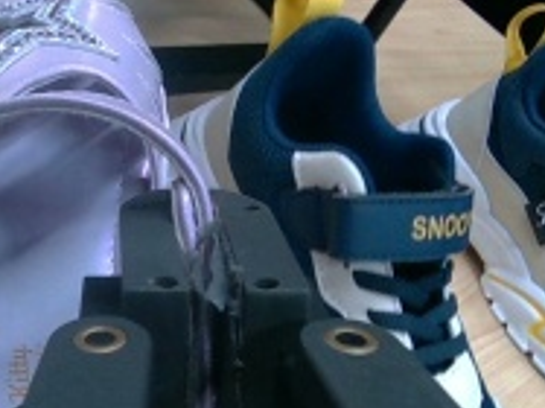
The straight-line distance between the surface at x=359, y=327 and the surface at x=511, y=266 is 30 cm.
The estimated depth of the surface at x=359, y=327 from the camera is 8 cm.
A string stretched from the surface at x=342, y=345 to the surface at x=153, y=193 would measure 6 cm.
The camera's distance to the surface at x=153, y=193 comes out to 13 cm.
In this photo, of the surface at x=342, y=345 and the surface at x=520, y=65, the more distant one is the surface at x=520, y=65.
